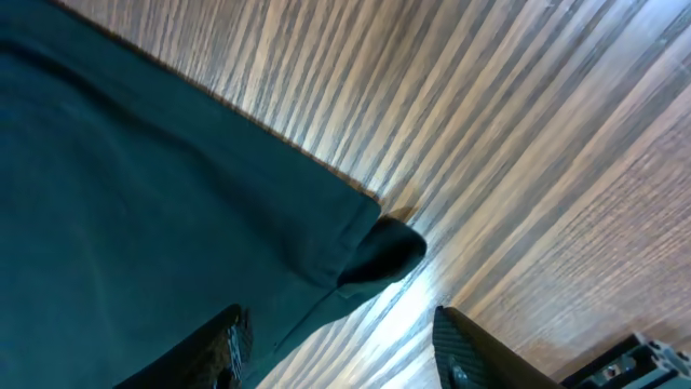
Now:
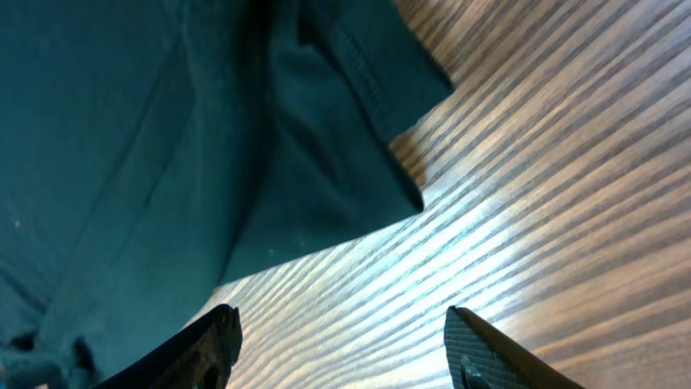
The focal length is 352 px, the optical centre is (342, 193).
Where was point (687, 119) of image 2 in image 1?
[429, 125]
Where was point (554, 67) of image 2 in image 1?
[326, 111]
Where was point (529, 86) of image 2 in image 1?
[317, 128]
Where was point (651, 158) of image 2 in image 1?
[424, 157]
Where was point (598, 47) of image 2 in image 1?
[347, 90]
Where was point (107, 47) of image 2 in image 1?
out of view
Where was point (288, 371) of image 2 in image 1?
out of view
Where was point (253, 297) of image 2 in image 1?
hidden
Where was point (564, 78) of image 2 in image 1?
[337, 116]
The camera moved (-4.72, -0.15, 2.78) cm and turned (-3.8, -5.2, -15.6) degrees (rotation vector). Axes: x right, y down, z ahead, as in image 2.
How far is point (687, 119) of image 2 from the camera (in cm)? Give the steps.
Same point in image 1: (429, 125)
Lens distortion: small
With the camera's turn undone = (429, 125) rotated by (3.8, 5.2, 15.6) degrees = (484, 130)
Shift in x = 484 - 687 = -203 px
Pixels from centre = 484 - 342 = 142 px
Depth = (focal length * move right - pixels from centre * move ahead) / shift = (352 * (-4.72) - 142 * 2.78) / (-203) = (-1661.44 - 394.76) / (-203) = -2056.2 / (-203) = 10.1 cm
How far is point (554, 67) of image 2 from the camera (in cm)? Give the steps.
Same point in image 1: (326, 111)
Lens distortion: small
With the camera's turn undone = (326, 111) rotated by (3.8, 5.2, 15.6) degrees = (384, 89)
Shift in x = 384 - 554 = -170 px
Pixels from centre = 384 - 342 = 42 px
Depth = (focal length * move right - pixels from centre * move ahead) / shift = (352 * (-4.72) - 42 * 2.78) / (-170) = (-1661.44 - 116.76) / (-170) = -1778.2 / (-170) = 10.5 cm
